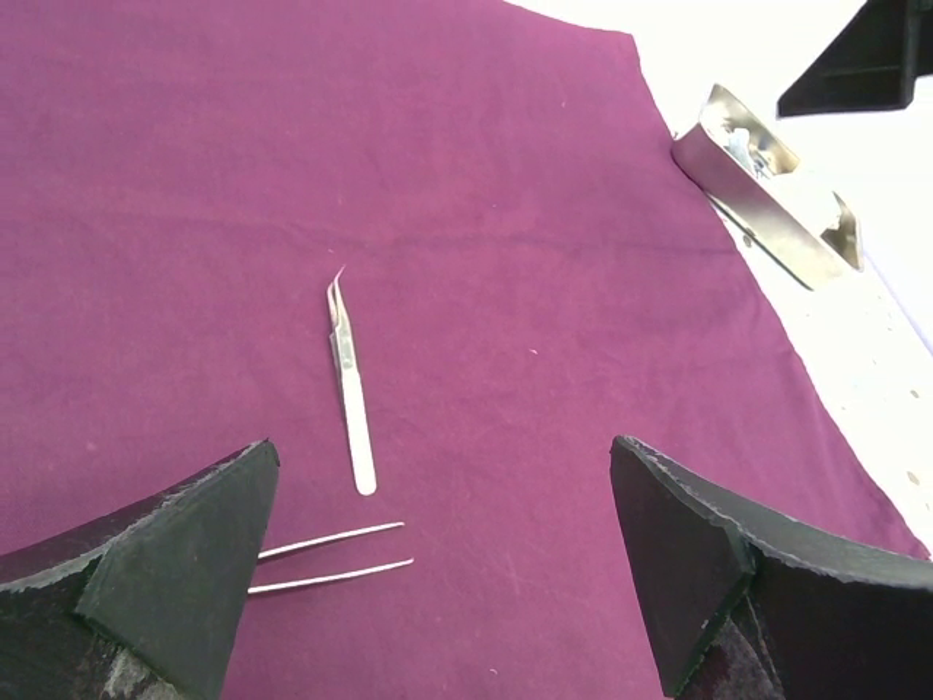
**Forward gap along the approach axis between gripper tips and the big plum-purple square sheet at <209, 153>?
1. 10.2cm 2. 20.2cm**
2

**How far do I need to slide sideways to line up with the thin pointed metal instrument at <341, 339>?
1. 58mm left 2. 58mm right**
1

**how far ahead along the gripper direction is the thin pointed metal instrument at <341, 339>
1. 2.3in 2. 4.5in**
2

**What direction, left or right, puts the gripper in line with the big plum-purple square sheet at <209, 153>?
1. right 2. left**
2

